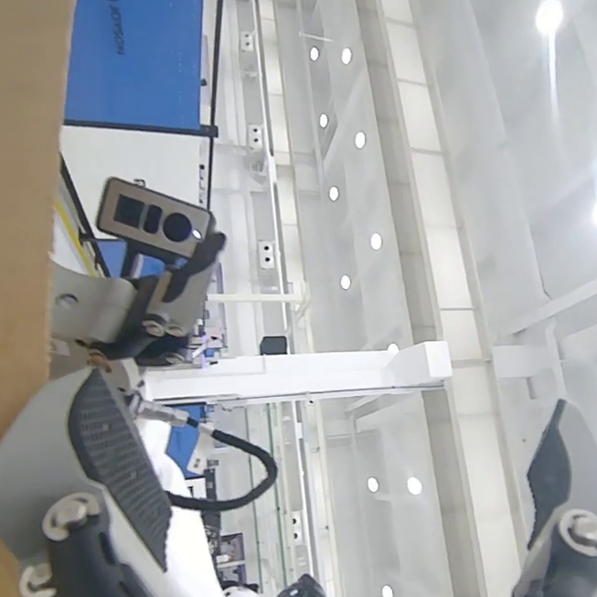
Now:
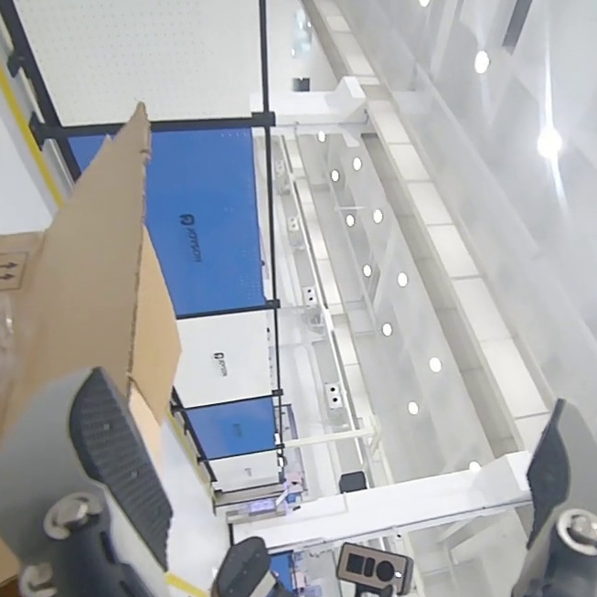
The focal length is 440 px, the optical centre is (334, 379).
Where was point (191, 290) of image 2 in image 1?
[109, 91]
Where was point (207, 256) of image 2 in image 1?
[133, 50]
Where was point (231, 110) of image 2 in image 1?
out of view
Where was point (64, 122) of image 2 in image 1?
out of view
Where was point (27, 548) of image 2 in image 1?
on the gripper
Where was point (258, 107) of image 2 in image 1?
out of view
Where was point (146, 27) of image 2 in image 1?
out of view
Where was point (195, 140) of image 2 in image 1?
out of view
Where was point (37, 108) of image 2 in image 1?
out of view
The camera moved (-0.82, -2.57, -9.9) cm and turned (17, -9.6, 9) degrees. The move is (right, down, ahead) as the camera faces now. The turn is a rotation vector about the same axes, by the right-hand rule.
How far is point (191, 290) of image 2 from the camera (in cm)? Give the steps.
Match in image 1: (109, 91)
Lens distortion: too large to triangulate
Depth by eye ≈ 312.3 cm
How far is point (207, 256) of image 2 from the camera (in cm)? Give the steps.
Match in image 1: (133, 50)
Lens distortion: too large to triangulate
Depth by eye ≈ 289.9 cm
